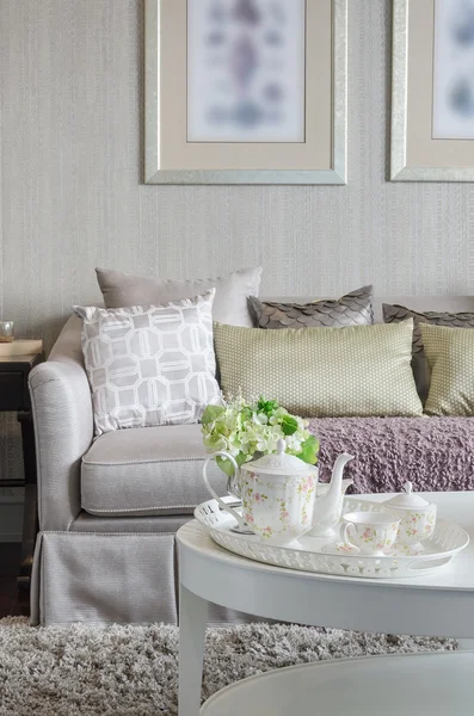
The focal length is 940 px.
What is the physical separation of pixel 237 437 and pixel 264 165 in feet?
7.15

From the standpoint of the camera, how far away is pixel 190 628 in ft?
5.28

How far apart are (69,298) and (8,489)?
0.78 metres

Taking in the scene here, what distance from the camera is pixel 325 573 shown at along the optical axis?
1362 millimetres

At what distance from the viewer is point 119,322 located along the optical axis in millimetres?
2920

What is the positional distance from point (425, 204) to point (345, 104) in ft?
1.64

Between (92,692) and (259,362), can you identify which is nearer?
(92,692)

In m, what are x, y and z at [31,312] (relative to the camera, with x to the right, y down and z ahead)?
(-0.80, -0.18, 3.63)

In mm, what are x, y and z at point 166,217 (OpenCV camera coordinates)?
(-272, -542, 3617)

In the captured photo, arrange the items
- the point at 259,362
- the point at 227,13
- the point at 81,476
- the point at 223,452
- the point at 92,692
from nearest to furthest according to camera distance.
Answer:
the point at 223,452 → the point at 92,692 → the point at 81,476 → the point at 259,362 → the point at 227,13

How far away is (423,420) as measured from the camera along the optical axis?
9.19 feet

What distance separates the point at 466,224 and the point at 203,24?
4.19 ft

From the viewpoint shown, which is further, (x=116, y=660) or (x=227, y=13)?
(x=227, y=13)

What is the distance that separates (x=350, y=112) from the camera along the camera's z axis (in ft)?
11.9

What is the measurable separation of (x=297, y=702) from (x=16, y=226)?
2467mm

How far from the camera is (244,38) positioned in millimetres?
3580

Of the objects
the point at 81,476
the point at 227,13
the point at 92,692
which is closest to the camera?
the point at 92,692

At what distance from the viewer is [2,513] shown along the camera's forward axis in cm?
363

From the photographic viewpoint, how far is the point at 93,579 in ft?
8.21

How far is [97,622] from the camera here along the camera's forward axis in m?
2.51

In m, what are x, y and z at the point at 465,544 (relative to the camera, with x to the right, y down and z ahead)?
(0.36, 0.30, 1.50)

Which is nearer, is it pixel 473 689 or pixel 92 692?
pixel 473 689

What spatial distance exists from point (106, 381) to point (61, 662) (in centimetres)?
93
